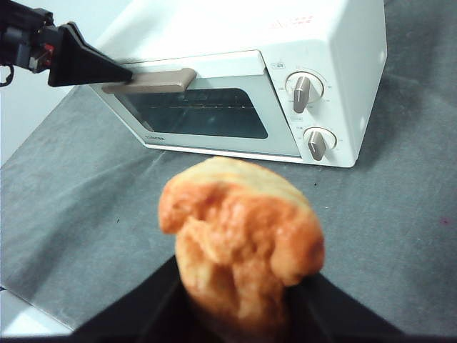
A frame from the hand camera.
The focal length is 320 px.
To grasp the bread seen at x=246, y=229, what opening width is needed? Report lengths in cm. Looks like 3.9 cm.
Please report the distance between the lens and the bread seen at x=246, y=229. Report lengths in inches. 3.1 in, roughly.
